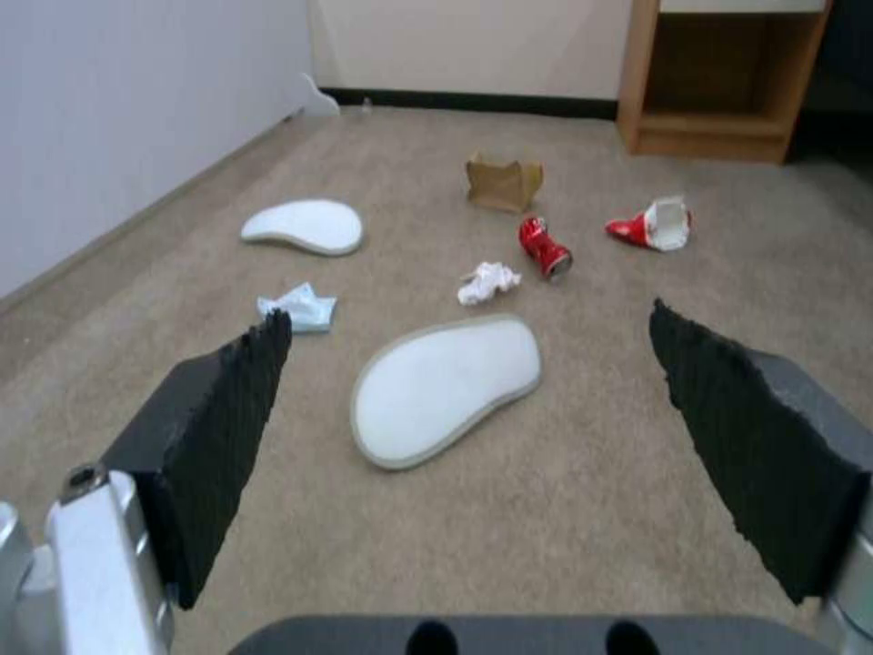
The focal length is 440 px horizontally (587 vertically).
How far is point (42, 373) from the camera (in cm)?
64.4
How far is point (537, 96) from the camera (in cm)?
159.8
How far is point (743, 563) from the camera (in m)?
0.43
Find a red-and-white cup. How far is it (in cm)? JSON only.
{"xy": [655, 225], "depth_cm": 88.2}
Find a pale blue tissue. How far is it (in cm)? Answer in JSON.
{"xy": [299, 307], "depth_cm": 70.7}
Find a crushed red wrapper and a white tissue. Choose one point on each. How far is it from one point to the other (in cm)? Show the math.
Crushed red wrapper: pixel (545, 246), depth: about 80.3 cm
White tissue: pixel (487, 282), depth: about 76.5 cm
Gap across the image: about 12.0 cm
Depth gap = 80.3 - 76.5 = 3.8 cm
Distance = sqrt(gap across the image^2 + depth gap^2) = sqrt(12.0^2 + 3.8^2) = 12.6 cm
